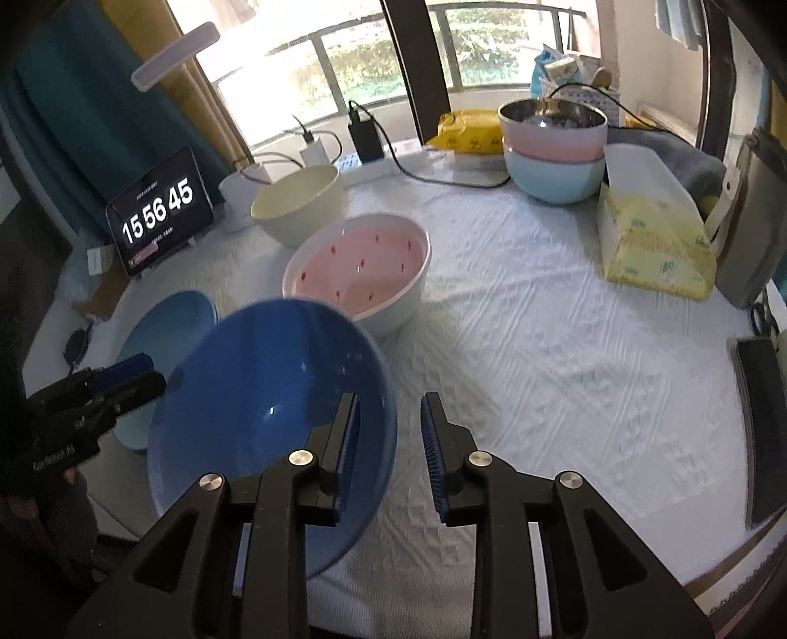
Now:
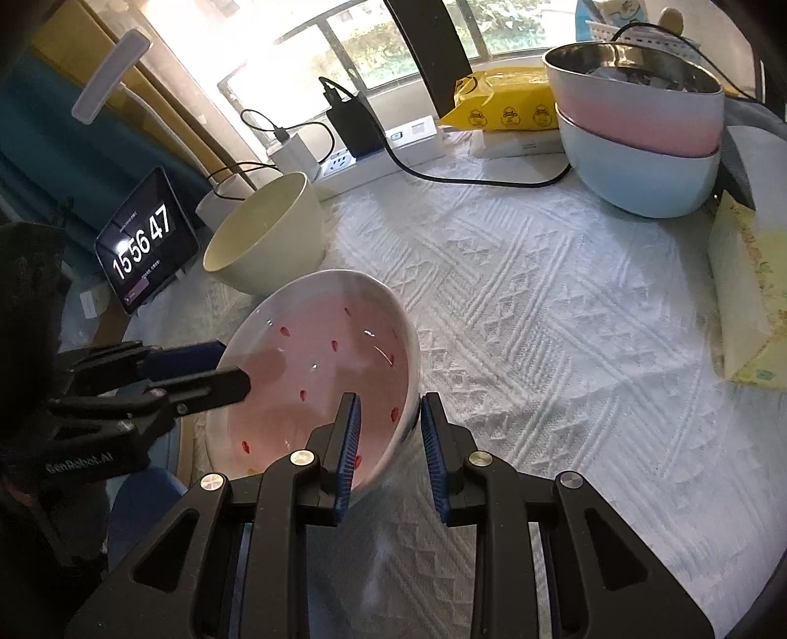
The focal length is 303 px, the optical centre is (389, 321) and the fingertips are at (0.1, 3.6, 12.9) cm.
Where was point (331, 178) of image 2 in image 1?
[343, 174]
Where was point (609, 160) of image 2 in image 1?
[532, 170]
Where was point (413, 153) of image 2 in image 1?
[407, 162]
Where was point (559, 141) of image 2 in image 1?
[503, 161]
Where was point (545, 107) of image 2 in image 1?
[497, 140]
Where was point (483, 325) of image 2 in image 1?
[453, 254]
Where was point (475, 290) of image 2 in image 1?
[448, 239]
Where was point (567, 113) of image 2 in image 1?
[509, 145]
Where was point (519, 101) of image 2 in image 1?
[482, 134]
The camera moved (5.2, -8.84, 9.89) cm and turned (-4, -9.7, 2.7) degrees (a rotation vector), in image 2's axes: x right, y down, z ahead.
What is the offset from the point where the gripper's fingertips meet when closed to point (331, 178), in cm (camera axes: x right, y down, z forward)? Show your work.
Same point in image 1: (343, 174)
Lens distortion: small
Without the rotation = (343, 174) rotated by (4, 9.7, -2.7) degrees = (386, 150)
Parallax in x = 386 − 331 = 55 px
Pixels from centre = 386 − 389 = -3 px
Depth = (focal length × move right − pixels from centre × move ahead) / parallax = (303 × 5.2 − (-3) × 9.89) / 55 = (1575.6 − (-29.67)) / 55 = 1605.27 / 55 = 29.2 cm
Right of the camera ≈ -6.2 cm
Down from the camera ≈ -15.1 cm
Offset = (right, down, depth) − fingertips = (-6.2, -15.1, 29.2) − (0.1, 3.6, 12.9) = (-6.3, -18.7, 16.3) cm
Is that point where the fingertips would close? no
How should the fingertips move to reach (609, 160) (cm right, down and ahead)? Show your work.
Same point in image 1: (532, 170)
Lens distortion: too large to triangulate
Estimated depth ≈ 11.3 cm
Right of the camera ≈ 11.8 cm
Down from the camera ≈ -8.6 cm
Offset = (right, down, depth) − fingertips = (11.8, -8.6, 11.3) − (0.1, 3.6, 12.9) = (11.7, -12.2, -1.6) cm
Is that point where the fingertips would close? no
